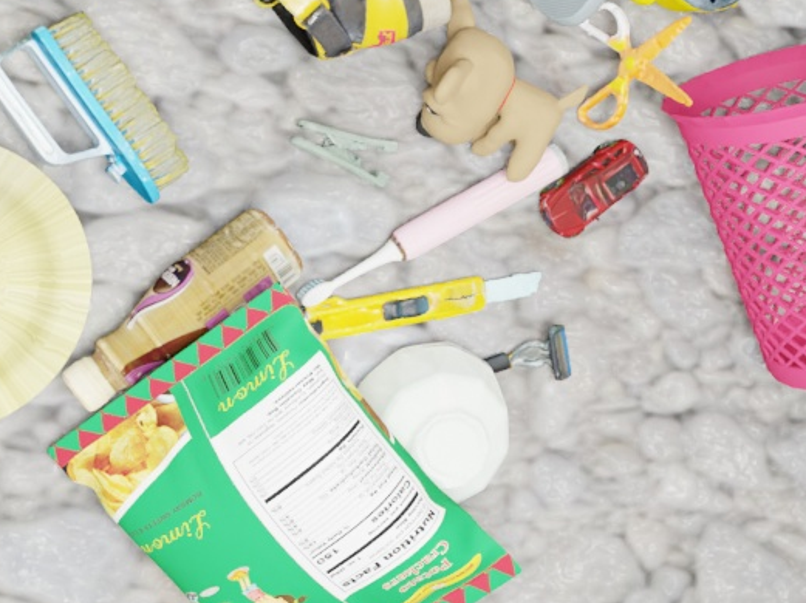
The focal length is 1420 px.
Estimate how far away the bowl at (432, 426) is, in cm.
98.4
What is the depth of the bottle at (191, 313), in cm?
93.6
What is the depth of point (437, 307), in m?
1.014
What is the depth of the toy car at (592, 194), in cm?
106.7
